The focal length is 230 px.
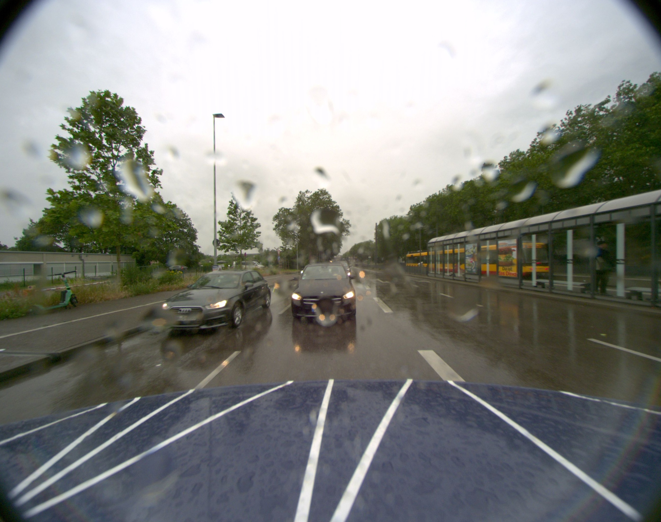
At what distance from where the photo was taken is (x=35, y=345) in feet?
15.4

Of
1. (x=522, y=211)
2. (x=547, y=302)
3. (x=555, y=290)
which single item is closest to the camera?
(x=547, y=302)

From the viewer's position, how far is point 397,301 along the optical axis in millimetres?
9283

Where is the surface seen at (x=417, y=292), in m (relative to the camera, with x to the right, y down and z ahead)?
(4.37, 1.45, 11.82)

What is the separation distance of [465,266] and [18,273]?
49615mm

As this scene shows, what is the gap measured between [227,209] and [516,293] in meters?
21.7

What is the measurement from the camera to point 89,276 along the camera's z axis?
3767 cm

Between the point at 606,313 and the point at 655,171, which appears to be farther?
the point at 655,171

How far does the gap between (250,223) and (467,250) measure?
61.5ft

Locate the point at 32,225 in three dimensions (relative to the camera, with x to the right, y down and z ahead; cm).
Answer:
(-6092, -772, 4725)

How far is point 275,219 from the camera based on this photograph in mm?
55200

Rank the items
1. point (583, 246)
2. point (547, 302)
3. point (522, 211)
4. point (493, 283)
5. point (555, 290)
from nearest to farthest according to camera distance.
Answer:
point (547, 302)
point (555, 290)
point (493, 283)
point (522, 211)
point (583, 246)

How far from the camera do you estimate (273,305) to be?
906 centimetres

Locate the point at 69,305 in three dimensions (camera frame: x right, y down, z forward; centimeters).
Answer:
(-838, 135, 742)

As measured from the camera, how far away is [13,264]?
94.1ft

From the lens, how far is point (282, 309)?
8.45 m

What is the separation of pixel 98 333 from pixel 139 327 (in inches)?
30.0

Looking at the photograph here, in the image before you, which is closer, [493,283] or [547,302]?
[547,302]

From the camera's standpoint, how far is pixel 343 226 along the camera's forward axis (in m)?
54.6

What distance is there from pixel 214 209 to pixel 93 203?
25.1 feet

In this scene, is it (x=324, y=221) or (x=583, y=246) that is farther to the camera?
(x=583, y=246)

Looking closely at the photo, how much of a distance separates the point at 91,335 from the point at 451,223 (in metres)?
53.6

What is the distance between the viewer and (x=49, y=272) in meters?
32.2
